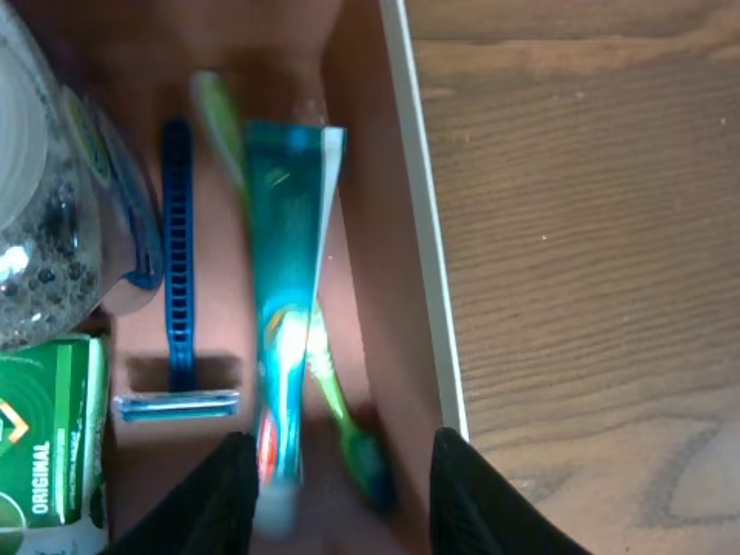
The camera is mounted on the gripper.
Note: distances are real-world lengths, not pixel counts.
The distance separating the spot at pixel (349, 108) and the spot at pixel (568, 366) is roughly 156 mm.
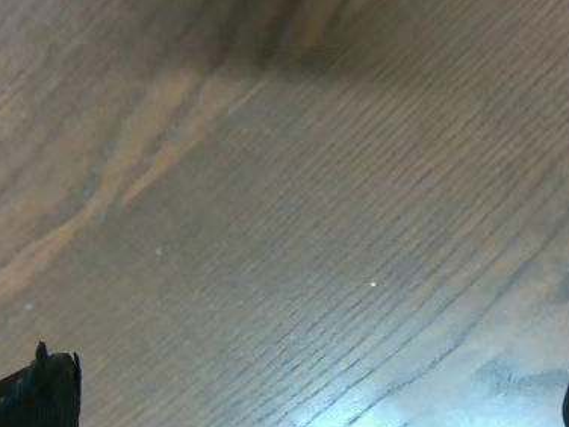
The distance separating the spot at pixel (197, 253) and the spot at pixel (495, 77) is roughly 175 mm.
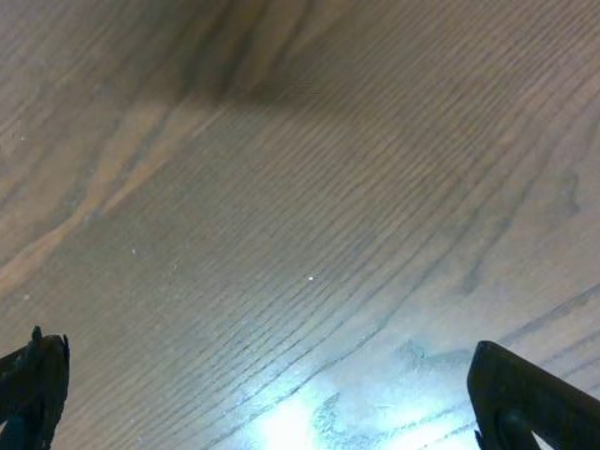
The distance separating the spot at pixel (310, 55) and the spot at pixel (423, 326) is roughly 178 mm.
